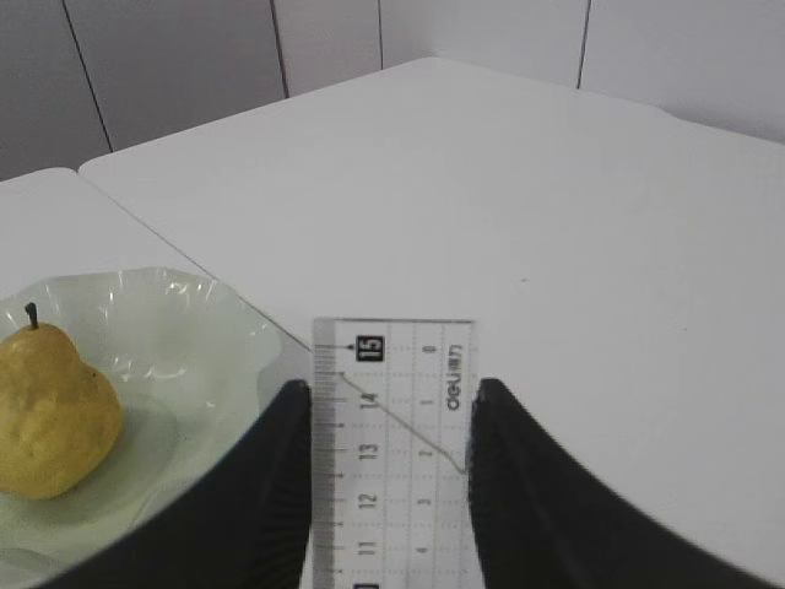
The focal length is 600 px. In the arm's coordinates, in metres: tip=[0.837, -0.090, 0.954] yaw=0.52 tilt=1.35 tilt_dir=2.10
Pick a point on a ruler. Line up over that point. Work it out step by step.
Ruler: at (393, 455)
Where the gripper would land: (388, 398)
Error right in the picture ≈ 0.001 m
Error up in the picture ≈ -0.010 m
Picture right, in the arm's axes = (cos(yaw), sin(yaw)) = (cos(0.52), sin(0.52)) = (0.868, 0.497)
Picture up, in the arm's axes = (-sin(yaw), cos(yaw)) = (-0.497, 0.868)
Move = error right * picture right + error up * picture up = 0.001 * (0.868, 0.497) + (-0.010) * (-0.497, 0.868) = (0.006, -0.008) m
Target = tip + move = (0.837, -0.090) + (0.006, -0.008) = (0.843, -0.098) m
Distance to move = sqrt(0.006^2 + (-0.008)^2) = 0.010 m
Already lined up (within 0.02 m)? 0.010 < 0.02, so yes
